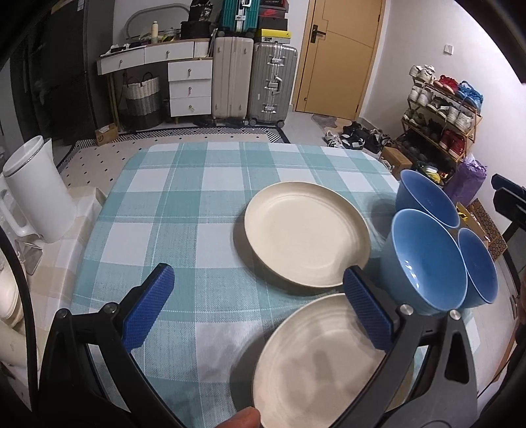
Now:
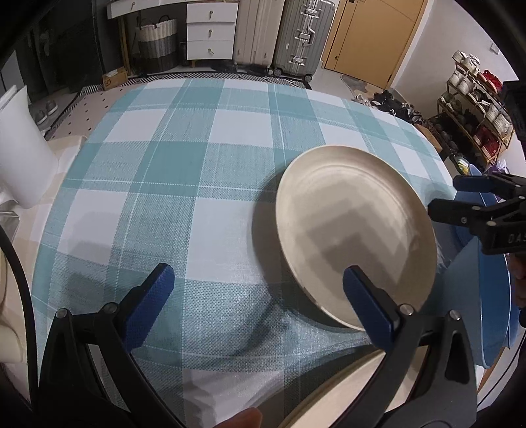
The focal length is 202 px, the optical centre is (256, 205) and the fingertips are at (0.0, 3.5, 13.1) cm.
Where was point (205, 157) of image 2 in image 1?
[200, 200]
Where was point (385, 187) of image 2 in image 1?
[327, 204]
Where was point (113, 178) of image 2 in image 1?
[140, 215]
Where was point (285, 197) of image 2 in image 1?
[251, 218]
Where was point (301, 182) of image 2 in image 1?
[262, 208]
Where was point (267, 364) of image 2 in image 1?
[249, 316]
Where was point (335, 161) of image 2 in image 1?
[285, 192]
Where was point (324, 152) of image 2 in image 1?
[278, 187]
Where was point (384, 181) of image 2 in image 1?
[326, 200]
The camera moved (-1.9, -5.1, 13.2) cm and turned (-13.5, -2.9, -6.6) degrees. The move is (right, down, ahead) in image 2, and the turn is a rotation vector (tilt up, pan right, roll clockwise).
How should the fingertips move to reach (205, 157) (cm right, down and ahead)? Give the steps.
In image 1: (200, 200)
Lens distortion: small
Without the rotation = (200, 200) rotated by (13.5, 2.9, 6.6) degrees = (213, 146)
Disparity in y = 146 - 157 = -11 px
Pixels from centre = 146 - 205 = -59 px
Depth = (focal length · move down - pixels from centre · move ahead) / disparity = (202 · (-5.1) - (-59) · 13.2) / (-11) = (-1030.2 - (-778.8)) / (-11) = -251.4 / (-11) = 22.9 cm
Right of the camera ≈ -6.1 cm
Down from the camera ≈ -5.6 cm
From the fingertips = (right, down, depth) - fingertips = (-6.1, -5.6, 22.9) - (0.0, 3.5, 13.1) = (-6.1, -9.1, 9.8) cm
If I closed now, would that point be between the fingertips? no
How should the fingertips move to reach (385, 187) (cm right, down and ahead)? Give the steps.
In image 1: (327, 204)
Lens distortion: too large to triangulate
Depth ≈ 24.7 cm
Right of the camera ≈ 18.5 cm
Down from the camera ≈ -2.6 cm
From the fingertips = (right, down, depth) - fingertips = (18.5, -2.6, 24.7) - (0.0, 3.5, 13.1) = (18.5, -6.1, 11.6) cm
If I closed now, would that point be between the fingertips? no
